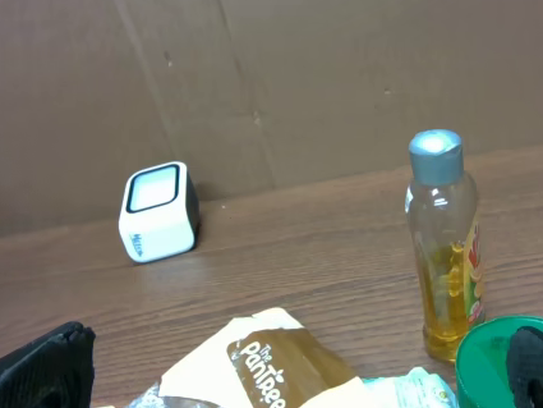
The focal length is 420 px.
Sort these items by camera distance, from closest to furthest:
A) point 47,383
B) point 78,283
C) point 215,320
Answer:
point 47,383 < point 215,320 < point 78,283

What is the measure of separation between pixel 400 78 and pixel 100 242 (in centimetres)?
50.8

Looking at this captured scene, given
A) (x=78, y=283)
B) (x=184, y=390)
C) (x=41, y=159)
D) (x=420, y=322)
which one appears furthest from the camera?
(x=41, y=159)

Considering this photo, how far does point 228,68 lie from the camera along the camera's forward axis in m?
0.587

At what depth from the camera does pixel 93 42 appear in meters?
0.613

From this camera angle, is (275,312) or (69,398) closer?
(69,398)

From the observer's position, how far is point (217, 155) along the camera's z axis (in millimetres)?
655

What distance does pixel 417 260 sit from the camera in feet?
0.881

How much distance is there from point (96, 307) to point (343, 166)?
374mm

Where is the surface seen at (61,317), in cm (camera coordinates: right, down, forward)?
(-23.8, 13.0, 49.8)

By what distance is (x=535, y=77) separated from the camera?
0.503 metres

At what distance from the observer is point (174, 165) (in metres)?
0.602

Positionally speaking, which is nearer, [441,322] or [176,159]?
[441,322]

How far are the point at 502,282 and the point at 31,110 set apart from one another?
71.4 centimetres

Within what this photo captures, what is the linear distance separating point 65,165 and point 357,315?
22.96 inches

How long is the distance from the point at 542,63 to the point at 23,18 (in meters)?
0.719

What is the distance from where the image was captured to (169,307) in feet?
1.492

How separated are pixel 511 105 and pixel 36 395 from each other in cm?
60.0

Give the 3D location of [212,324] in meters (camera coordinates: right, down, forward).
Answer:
(-0.055, 0.116, 0.409)

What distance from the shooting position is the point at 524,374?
84 millimetres

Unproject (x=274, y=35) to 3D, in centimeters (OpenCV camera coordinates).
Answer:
(0.4, -22.6, 55.2)

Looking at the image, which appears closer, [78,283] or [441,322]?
[441,322]

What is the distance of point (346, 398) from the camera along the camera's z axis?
24.6 centimetres
